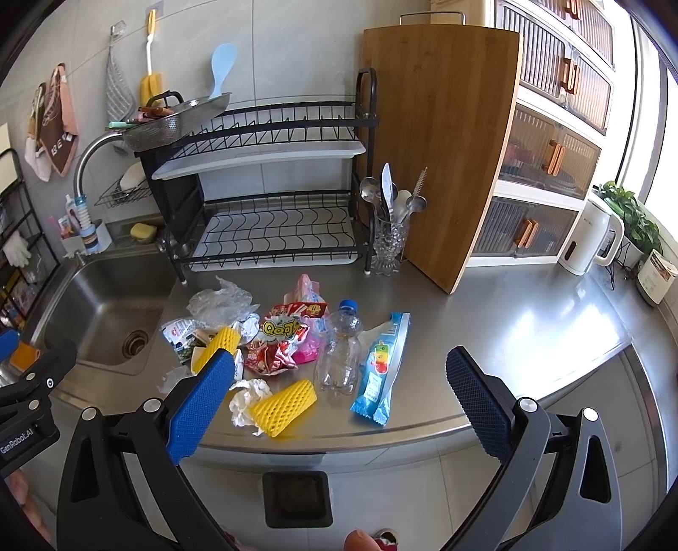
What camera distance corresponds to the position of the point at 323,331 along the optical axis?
1.309ft

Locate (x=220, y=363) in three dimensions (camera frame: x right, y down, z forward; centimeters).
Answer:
(-4.9, 3.5, 9.6)

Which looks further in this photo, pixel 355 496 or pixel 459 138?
pixel 355 496

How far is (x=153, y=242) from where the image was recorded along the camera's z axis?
0.62m

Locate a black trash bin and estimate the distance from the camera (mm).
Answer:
(295, 498), 606 mm

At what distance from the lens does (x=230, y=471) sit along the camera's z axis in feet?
2.63

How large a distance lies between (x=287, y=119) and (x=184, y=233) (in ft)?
1.17

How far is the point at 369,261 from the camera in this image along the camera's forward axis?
51.0 cm

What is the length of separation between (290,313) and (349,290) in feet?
0.45

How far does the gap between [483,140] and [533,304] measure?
39.6cm

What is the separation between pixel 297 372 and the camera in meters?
0.38

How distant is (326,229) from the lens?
0.58m

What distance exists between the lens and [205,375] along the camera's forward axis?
8.5 centimetres

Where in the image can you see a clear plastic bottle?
(341, 352)

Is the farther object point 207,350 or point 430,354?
point 430,354

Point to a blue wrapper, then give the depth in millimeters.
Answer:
(381, 368), 342 millimeters

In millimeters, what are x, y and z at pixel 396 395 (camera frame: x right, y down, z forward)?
(86, 172, 350)

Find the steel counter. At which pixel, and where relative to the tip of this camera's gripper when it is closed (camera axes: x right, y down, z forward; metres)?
(529,331), offset (0.394, 0.073, 0.295)

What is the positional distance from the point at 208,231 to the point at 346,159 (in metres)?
0.39

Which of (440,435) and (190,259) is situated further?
(190,259)

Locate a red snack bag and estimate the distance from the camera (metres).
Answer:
(279, 334), 0.392 metres

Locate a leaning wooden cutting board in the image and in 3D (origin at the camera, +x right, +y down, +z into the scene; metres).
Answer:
(440, 140), at (0.171, -0.229, 0.367)

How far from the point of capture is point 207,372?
0.09 metres
